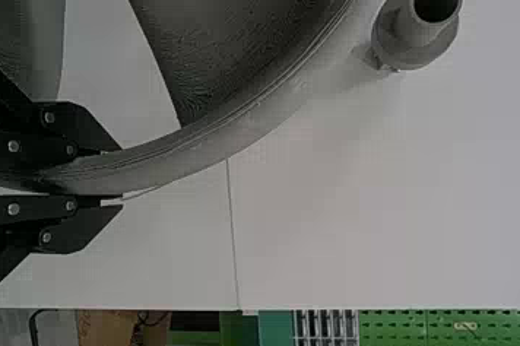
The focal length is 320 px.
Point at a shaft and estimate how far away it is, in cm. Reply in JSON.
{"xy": [417, 34], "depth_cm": 25.2}
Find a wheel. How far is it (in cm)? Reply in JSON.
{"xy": [195, 149], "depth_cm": 10.8}
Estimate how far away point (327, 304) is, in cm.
37.8
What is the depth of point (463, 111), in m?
0.344
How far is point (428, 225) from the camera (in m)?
0.356
